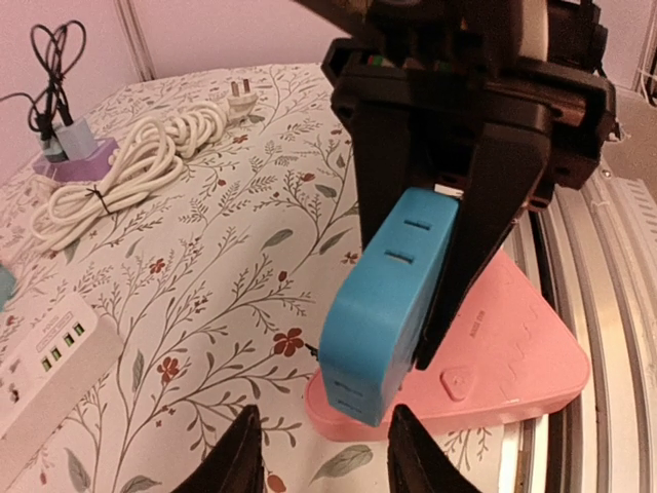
Query: quick check: the spot at pixel (111, 380) or the spot at pixel (414, 452) closer to cam?
Result: the spot at pixel (414, 452)
Query: Do you think the spot at pixel (267, 472) or the spot at pixel (493, 147) is closer to the camera?
Result: the spot at pixel (493, 147)
Query: Camera distance of the spot at pixel (281, 304)?
Result: 20.8cm
Query: Determine the distance from the spot at pixel (111, 380) to the spot at pixel (267, 472).
Result: 11.4cm
